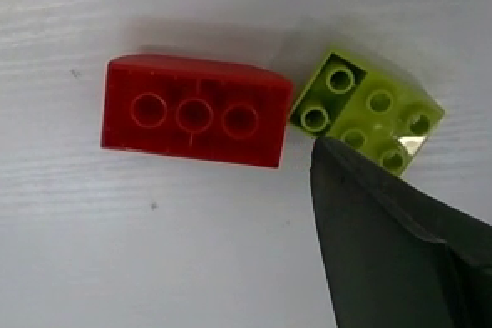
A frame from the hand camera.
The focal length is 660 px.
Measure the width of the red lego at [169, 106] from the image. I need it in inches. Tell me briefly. Around 1.4 in, I'd say.
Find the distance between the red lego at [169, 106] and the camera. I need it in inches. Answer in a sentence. Its depth is about 9.1 in.
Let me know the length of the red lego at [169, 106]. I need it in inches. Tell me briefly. Around 2.5 in, longest side.
